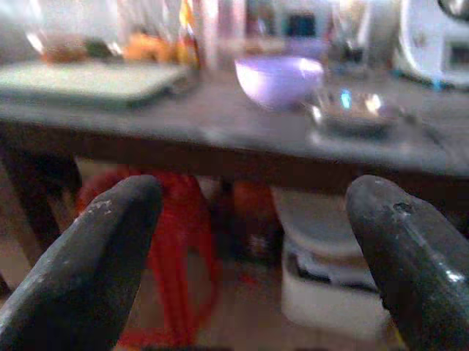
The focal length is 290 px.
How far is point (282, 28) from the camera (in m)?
0.882
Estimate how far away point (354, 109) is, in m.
0.432
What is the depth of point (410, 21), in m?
0.660
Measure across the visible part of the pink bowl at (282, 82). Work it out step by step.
True size ≈ 13.0 cm
Edges: (239, 82), (321, 82)
Size in pixels = 321 − 239 = 82 px
